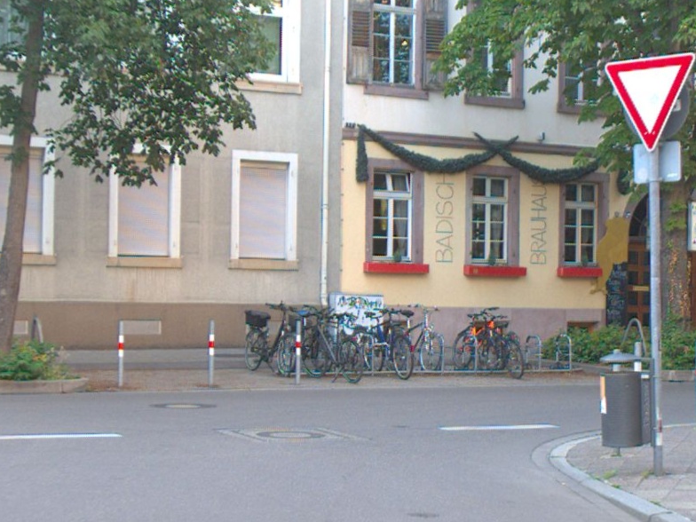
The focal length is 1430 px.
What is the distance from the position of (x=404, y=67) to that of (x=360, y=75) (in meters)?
1.59

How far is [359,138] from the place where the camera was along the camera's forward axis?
30.1m

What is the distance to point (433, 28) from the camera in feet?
101

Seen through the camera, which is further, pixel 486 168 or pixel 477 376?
pixel 486 168

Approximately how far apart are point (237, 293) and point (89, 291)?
10.00ft

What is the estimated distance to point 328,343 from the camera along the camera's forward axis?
78.7ft

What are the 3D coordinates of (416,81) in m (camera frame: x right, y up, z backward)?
(1.49, 3.70, -30.97)

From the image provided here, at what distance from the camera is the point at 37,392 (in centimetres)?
2041

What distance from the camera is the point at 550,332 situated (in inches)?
1267

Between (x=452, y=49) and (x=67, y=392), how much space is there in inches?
421

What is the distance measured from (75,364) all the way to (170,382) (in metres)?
3.25

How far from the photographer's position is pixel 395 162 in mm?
30516

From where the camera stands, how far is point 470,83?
2762 centimetres

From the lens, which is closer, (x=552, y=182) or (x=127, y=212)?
(x=127, y=212)

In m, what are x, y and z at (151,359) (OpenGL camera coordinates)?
(-3.56, -1.71, -26.10)

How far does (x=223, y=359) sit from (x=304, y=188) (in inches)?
179

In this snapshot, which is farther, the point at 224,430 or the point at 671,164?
the point at 671,164

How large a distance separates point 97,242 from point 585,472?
1676 cm

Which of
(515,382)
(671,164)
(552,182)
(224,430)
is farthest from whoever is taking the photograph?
(552,182)

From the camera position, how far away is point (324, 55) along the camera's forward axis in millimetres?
29812

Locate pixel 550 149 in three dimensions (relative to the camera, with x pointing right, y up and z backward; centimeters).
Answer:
(458, 239, -3223)

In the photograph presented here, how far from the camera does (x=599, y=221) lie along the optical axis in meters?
33.1

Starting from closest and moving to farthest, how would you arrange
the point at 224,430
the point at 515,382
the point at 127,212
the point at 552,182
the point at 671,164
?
the point at 224,430
the point at 515,382
the point at 671,164
the point at 127,212
the point at 552,182
